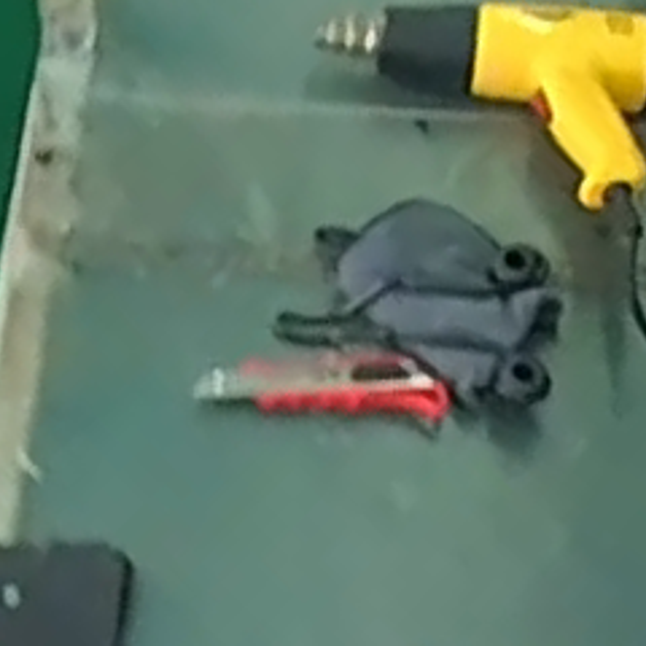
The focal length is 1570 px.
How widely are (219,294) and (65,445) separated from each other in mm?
157

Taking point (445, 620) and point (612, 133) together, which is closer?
point (445, 620)

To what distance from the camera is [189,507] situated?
99.6 cm

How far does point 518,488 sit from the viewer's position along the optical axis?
104.5 centimetres

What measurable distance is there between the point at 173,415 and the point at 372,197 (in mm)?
245

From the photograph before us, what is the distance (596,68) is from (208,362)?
376 millimetres

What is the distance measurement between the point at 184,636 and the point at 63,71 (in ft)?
1.553

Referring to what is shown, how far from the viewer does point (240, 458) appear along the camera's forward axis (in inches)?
40.19

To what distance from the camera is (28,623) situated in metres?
0.922

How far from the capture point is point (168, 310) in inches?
43.02

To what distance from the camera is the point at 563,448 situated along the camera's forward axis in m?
1.064

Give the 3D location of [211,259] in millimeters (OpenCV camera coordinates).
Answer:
(-79, -45, 1123)

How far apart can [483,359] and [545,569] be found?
0.468 feet

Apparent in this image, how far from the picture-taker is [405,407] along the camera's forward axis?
105.0cm

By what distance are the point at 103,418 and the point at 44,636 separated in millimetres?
165

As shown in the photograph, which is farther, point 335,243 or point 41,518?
point 335,243

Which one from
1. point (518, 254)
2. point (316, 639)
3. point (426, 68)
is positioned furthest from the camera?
point (426, 68)

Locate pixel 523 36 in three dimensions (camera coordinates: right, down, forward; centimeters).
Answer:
(15.3, -21.8, 118.3)

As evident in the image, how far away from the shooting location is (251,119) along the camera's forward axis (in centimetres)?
120.9

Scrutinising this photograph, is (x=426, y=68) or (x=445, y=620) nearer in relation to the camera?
(x=445, y=620)

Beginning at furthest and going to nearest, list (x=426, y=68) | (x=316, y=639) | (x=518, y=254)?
(x=426, y=68) → (x=518, y=254) → (x=316, y=639)

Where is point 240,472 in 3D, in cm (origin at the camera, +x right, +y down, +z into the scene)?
(-5.2, 9.4, 101.4)

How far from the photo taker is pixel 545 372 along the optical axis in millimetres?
1050
